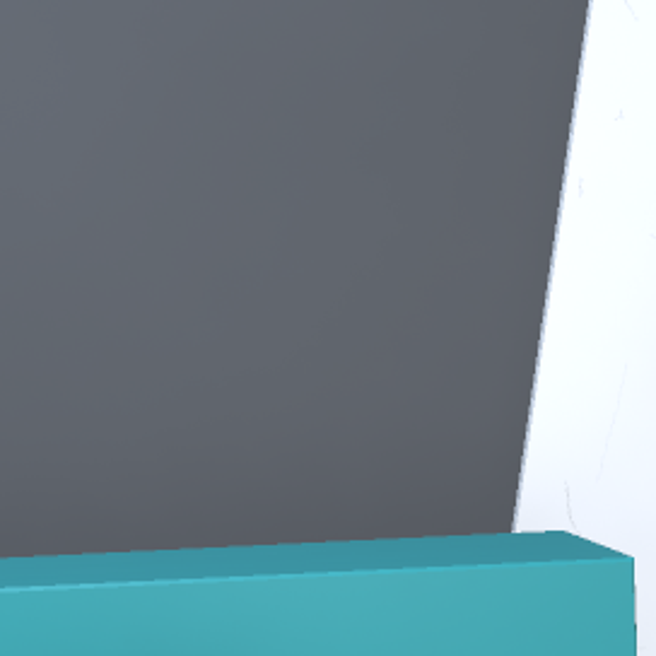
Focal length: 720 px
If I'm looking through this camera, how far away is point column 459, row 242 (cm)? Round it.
21 cm
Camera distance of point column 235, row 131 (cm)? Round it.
21 cm
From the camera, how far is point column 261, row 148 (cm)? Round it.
21 cm
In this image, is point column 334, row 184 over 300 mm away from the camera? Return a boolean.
false
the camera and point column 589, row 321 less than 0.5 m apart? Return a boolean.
true
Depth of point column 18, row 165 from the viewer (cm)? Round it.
20 cm
